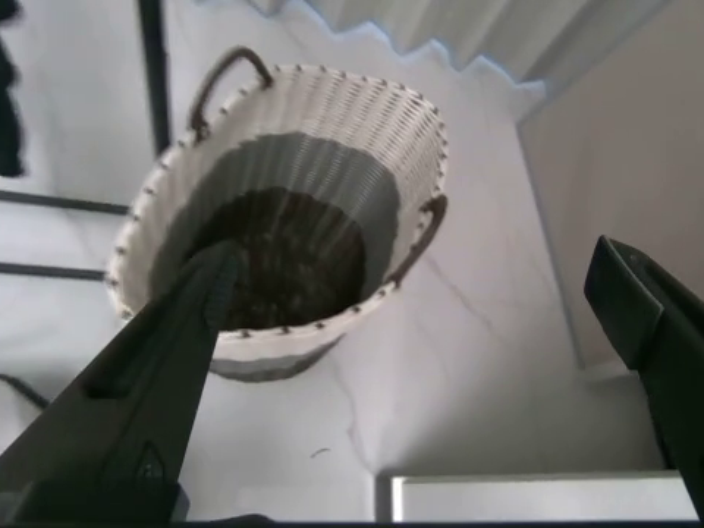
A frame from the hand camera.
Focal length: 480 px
Prompt: What's the spatial distance between the surface at (276,106) and the surface at (285,266) (centimetres)? Reply in plain English.
Response: Best guess: 37.2 centimetres.

Prompt: camera to the surface at (453,467) distance pls
[centimetres] Reply in plain English.
Response: 98.3 centimetres.

Prompt: depth from camera for the surface at (276,106)
[centimetres] Reply in plain English.
Response: Estimated at 71.2 centimetres.

Prompt: Can you tell if the surface at (285,266) is more than 73 centimetres away from the camera?
Response: Yep

